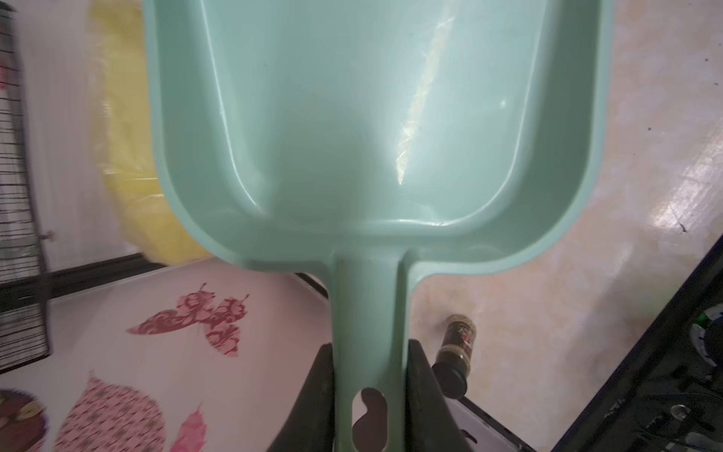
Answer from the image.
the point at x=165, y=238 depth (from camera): 28.9 centimetres.
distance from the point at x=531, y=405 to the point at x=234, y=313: 51.1 centimetres.
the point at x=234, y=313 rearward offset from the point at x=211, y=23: 40.3 centimetres.
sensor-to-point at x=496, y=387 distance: 36.2 centimetres.
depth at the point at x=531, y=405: 34.1 centimetres.
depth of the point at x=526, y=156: 9.7 centimetres.
